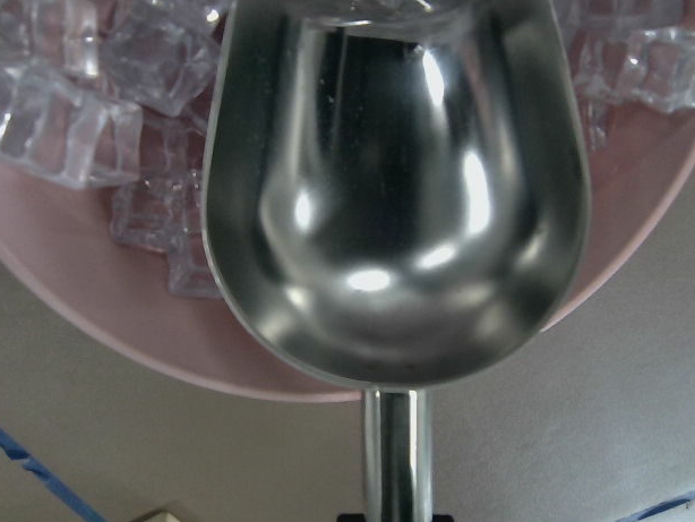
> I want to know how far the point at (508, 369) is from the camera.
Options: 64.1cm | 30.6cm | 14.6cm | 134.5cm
30.6cm
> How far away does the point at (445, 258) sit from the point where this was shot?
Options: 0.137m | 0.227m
0.137m
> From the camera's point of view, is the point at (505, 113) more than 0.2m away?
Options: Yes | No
No
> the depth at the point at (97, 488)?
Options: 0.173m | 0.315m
0.315m
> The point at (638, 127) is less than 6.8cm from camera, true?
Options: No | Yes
No
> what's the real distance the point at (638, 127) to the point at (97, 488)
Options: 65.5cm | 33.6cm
33.6cm
